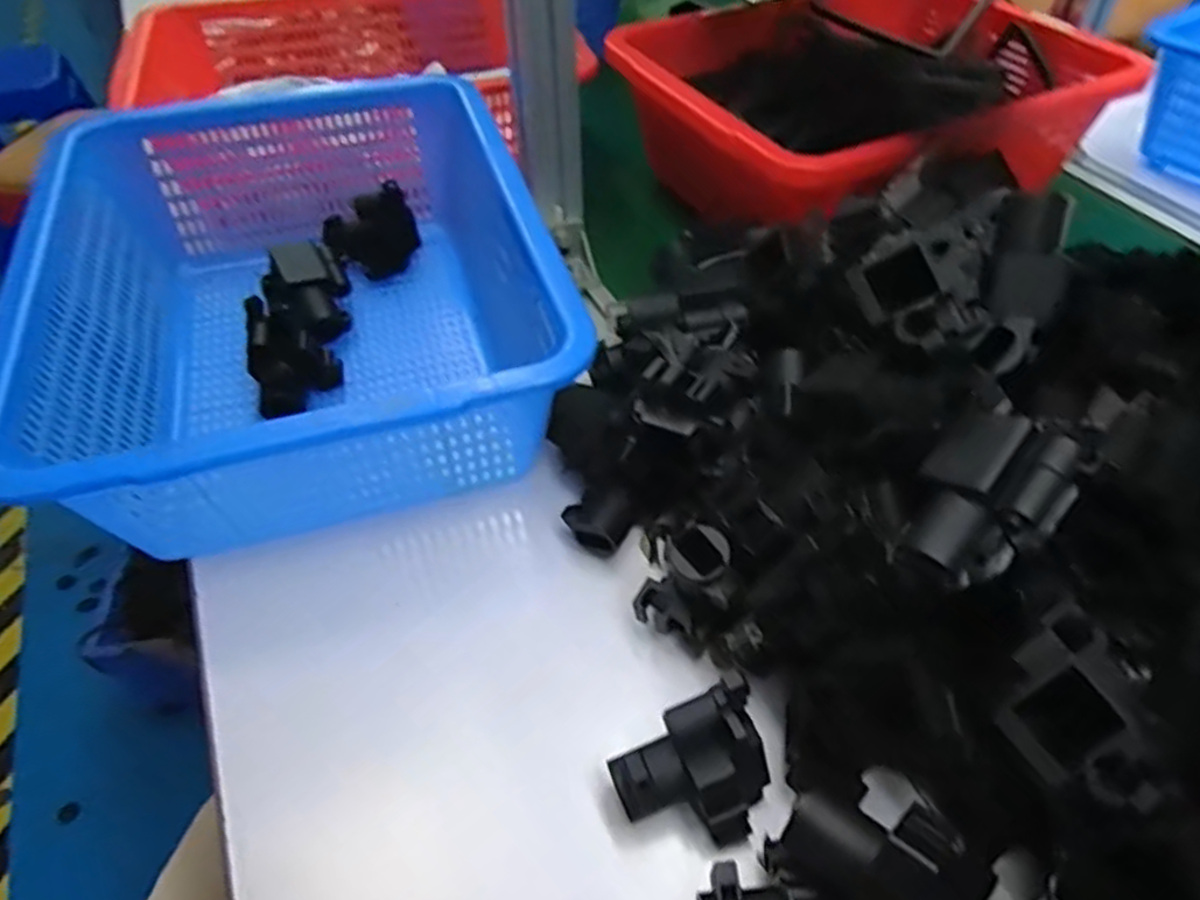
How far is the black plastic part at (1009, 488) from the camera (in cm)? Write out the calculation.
Edges: (1016, 412), (958, 586)
Actual size ≈ 7.8 cm
Size in the image = √((1016 − 958)² + (586 − 412)²) = 183 px
Focal length ≈ 770 px
Depth = focal length × actual size / size in the image = 770 × 7.8 / 183 = 32.8 cm
